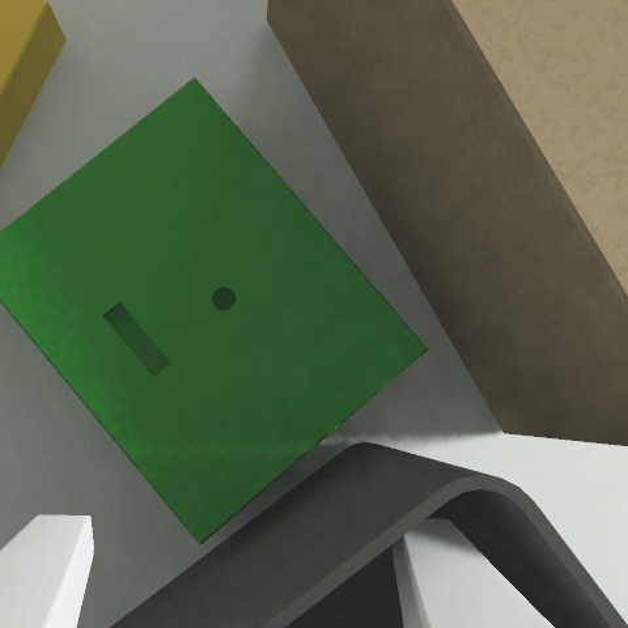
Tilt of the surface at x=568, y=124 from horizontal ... 0 deg
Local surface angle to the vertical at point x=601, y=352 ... 0 deg
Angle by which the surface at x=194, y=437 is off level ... 0 deg
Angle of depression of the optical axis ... 82 deg
